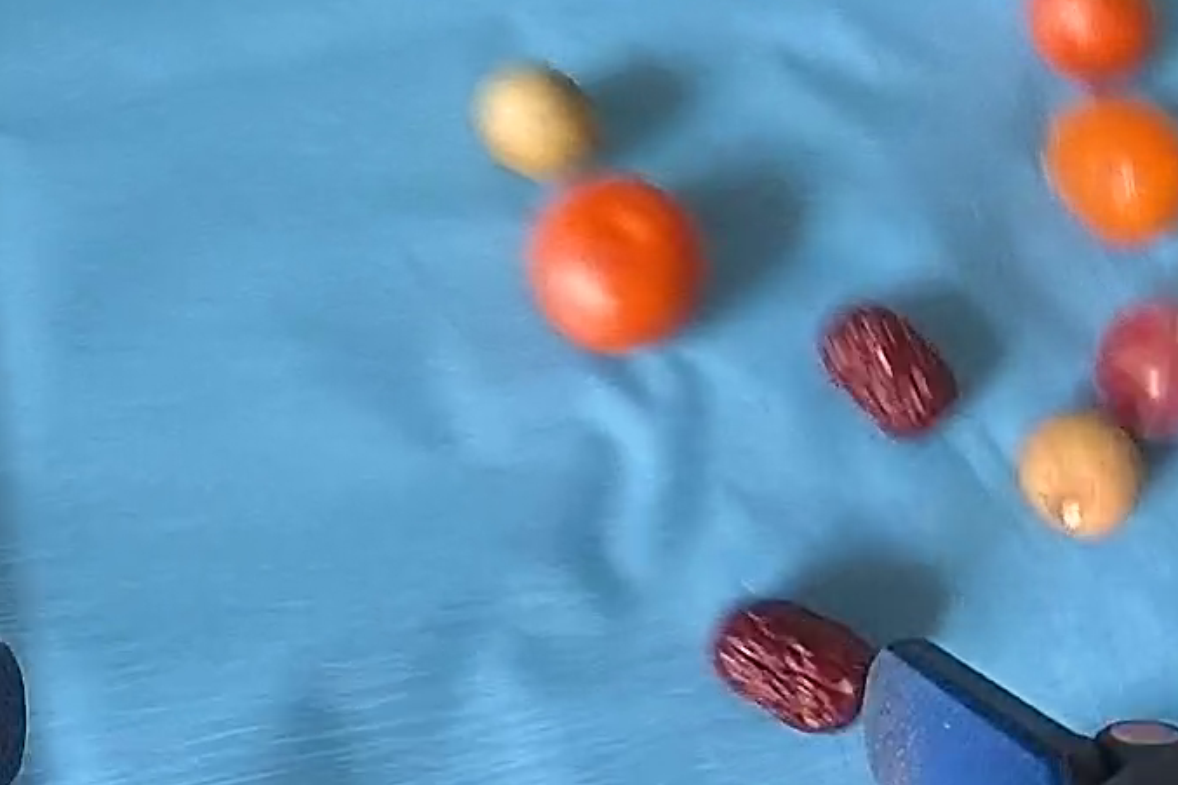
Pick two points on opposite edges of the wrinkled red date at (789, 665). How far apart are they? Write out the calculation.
Real size ≈ 2.0 cm
Endpoints: (770, 714), (811, 612)
Size in pixels = √((811 − 770)² + (714 − 612)²) = 110 px
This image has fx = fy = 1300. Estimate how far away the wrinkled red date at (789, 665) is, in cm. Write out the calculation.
Depth = focal length × real size ÷ size in pixels = 1300 × 2.0 ÷ 110 = 23.6 cm
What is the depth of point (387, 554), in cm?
24.3
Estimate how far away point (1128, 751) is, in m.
0.09
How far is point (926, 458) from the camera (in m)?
0.26
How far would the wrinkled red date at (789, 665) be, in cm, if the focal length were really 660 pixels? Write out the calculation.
Depth = focal length × real size ÷ size in pixels = 660 × 2.0 ÷ 110 = 12.0 cm
